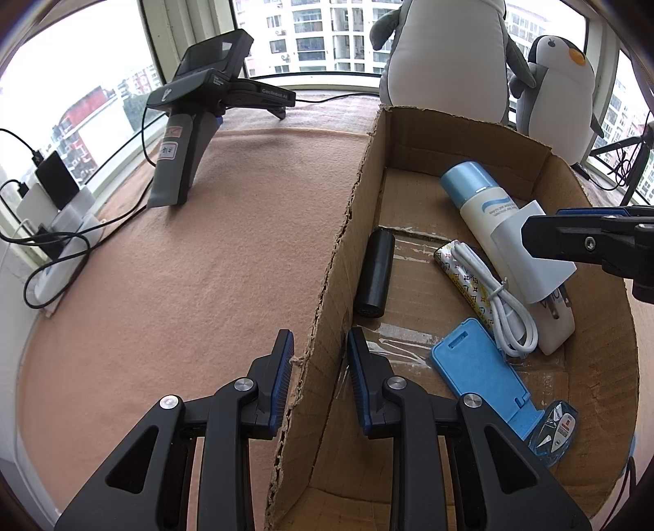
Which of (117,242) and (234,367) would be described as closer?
(234,367)

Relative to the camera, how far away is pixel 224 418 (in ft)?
0.199

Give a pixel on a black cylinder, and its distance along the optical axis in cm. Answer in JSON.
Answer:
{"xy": [374, 273], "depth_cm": 13.5}

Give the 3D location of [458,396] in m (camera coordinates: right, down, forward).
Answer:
(0.068, 0.062, 0.101)

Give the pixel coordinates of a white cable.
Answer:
(502, 310)

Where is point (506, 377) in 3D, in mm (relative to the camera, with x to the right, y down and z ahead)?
(99, 56, 99)

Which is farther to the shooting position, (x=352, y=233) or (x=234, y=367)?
(x=234, y=367)

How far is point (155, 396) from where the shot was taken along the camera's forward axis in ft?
0.393

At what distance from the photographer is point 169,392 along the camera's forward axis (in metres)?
0.121

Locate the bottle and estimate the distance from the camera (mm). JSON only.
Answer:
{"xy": [476, 196], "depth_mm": 141}

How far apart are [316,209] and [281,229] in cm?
3.2

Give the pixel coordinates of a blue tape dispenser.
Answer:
(553, 430)

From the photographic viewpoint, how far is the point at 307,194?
20.0 centimetres

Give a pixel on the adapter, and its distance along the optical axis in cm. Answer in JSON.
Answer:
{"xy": [533, 277], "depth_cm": 9.3}

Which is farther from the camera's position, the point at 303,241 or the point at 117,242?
the point at 117,242

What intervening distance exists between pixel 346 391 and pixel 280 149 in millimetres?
239

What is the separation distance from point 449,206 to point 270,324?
158 millimetres

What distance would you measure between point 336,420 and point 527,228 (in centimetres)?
12.9

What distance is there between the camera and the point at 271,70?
37.3cm

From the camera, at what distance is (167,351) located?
0.446 feet

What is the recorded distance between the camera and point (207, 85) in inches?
6.31

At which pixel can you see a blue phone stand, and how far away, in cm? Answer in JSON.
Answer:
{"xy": [478, 372], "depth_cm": 10.4}

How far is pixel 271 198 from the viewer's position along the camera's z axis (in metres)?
0.201
